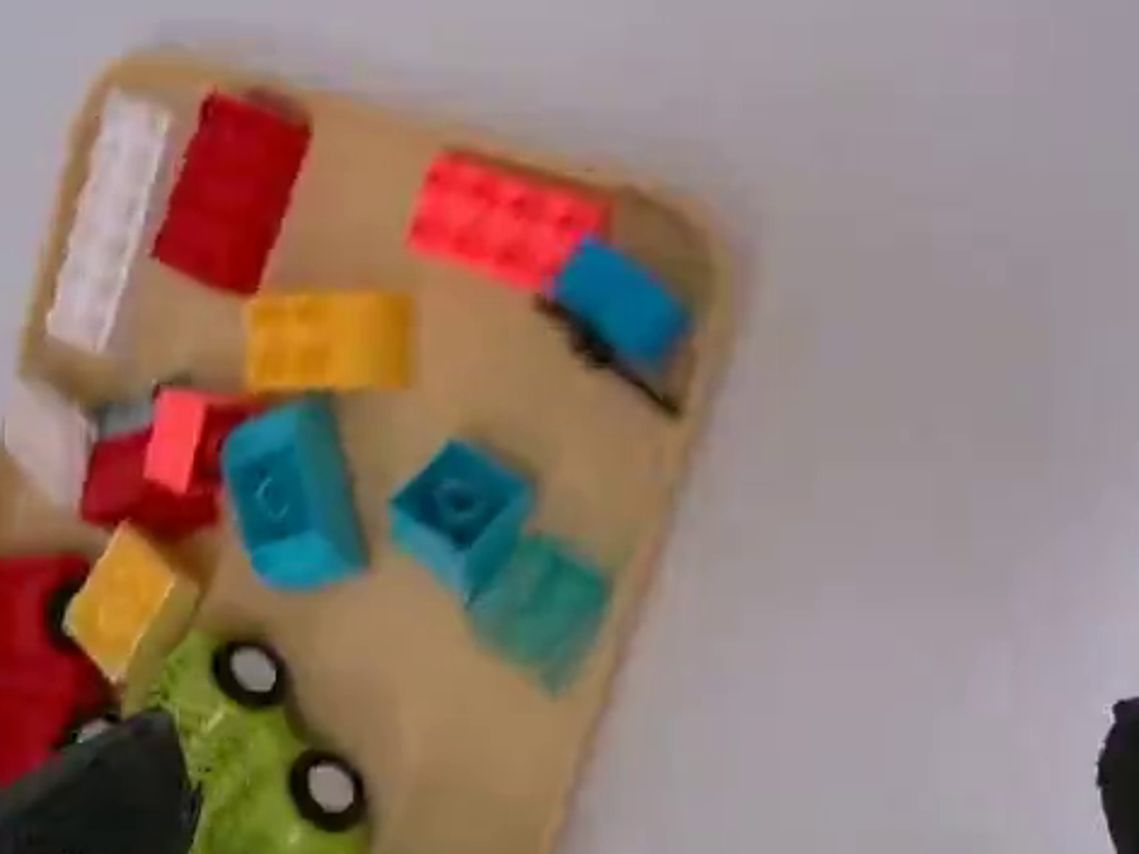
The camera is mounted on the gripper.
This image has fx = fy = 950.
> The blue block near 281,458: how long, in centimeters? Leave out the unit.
5.9
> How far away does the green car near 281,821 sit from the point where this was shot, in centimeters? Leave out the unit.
30.4
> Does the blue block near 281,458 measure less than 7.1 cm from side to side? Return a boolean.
True
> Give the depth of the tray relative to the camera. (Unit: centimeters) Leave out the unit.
31.1
